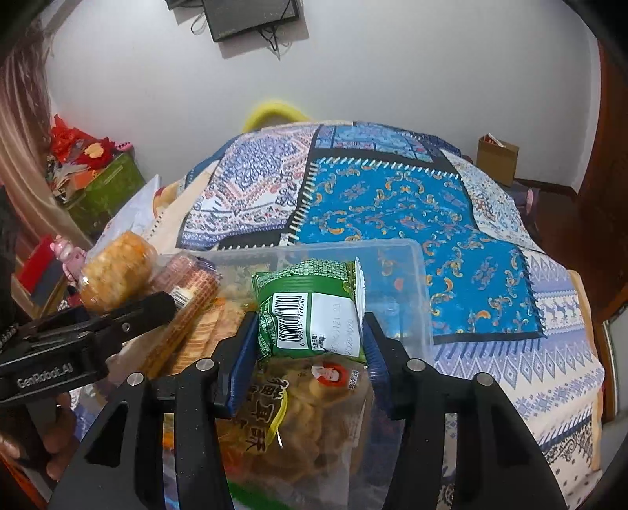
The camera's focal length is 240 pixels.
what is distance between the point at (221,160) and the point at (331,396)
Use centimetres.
about 41 cm

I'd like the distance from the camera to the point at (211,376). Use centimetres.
about 7 cm

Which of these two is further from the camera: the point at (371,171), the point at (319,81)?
the point at (319,81)

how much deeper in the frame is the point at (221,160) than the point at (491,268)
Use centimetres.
about 21 cm

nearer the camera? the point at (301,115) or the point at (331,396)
the point at (331,396)

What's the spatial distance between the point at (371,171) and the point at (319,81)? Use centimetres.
about 91 cm

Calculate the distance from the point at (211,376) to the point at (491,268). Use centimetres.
about 24 cm

